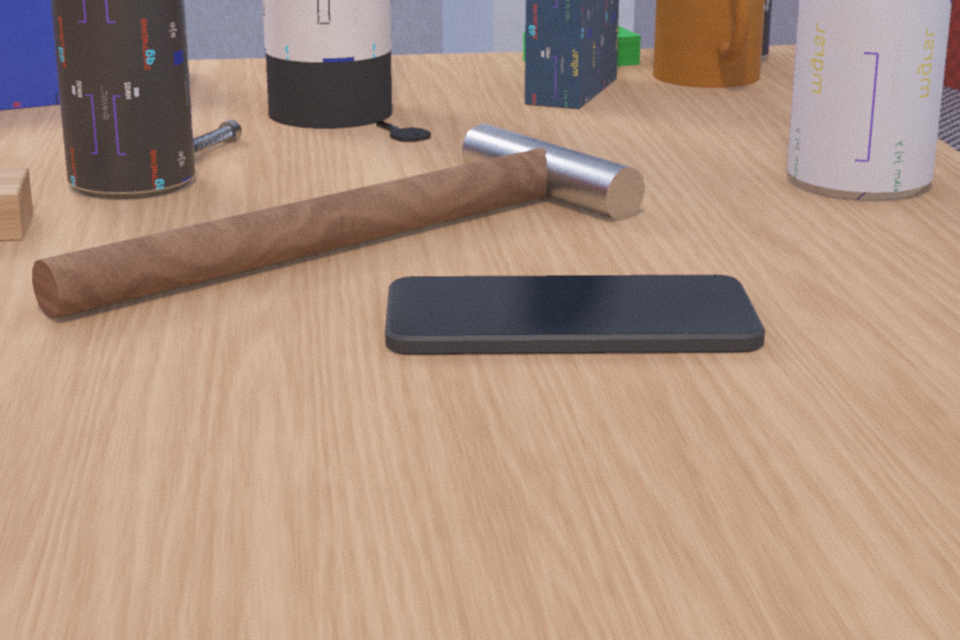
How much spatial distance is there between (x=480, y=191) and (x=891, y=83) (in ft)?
0.689

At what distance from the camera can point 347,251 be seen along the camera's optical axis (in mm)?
756

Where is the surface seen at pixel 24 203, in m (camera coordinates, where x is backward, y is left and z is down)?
(-0.782, 0.218, -0.056)

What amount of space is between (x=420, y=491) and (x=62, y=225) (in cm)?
33.6

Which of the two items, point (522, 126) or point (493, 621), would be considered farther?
point (522, 126)

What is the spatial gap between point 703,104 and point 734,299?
1.233 ft

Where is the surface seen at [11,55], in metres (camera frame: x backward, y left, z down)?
(-0.999, 0.287, -0.162)

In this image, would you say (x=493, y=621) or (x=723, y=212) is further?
(x=723, y=212)

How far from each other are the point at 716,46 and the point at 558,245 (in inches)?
13.62

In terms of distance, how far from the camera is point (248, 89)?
1062 millimetres

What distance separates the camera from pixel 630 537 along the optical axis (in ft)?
1.643

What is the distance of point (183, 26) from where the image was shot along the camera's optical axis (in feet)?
2.711

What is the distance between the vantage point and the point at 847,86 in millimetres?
810

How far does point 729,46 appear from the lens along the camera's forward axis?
103.3cm

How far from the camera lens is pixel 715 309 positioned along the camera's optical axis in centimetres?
66.2

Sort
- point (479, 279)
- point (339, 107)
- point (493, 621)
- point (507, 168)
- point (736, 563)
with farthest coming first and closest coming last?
point (339, 107), point (507, 168), point (479, 279), point (736, 563), point (493, 621)

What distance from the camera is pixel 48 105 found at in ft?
3.342

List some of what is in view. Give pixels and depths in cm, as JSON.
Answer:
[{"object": "bolt", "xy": [218, 135], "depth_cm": 92.1}, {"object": "hammer", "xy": [338, 220], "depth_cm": 74.2}]
